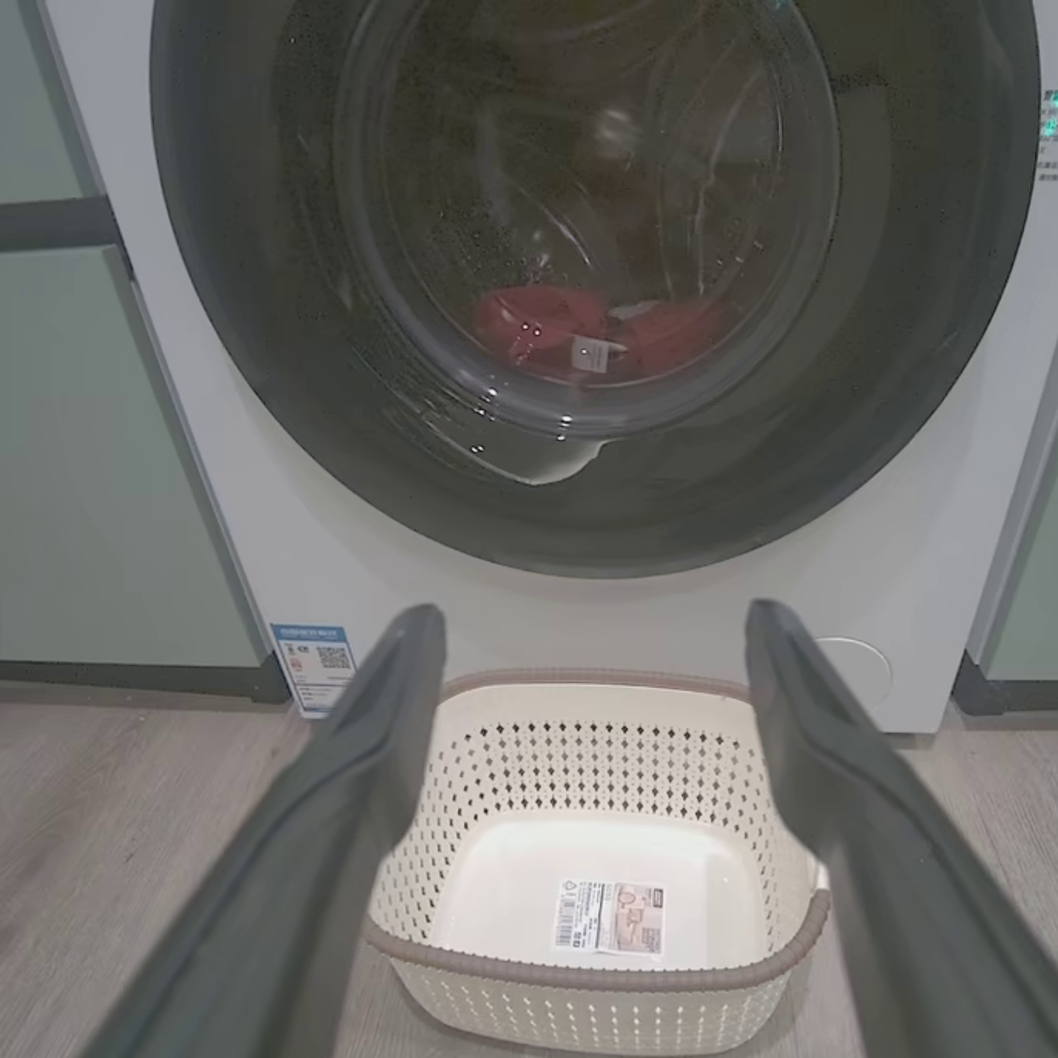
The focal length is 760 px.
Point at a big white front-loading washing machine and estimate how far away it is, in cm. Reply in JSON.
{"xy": [608, 264], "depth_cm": 58.9}
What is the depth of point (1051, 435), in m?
0.548
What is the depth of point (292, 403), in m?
0.515
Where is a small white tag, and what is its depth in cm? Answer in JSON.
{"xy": [608, 912], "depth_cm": 61.0}
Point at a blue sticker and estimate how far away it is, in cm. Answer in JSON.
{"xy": [313, 645], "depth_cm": 69.6}
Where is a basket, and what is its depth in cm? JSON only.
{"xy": [594, 796], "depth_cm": 67.0}
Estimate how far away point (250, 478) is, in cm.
59.4
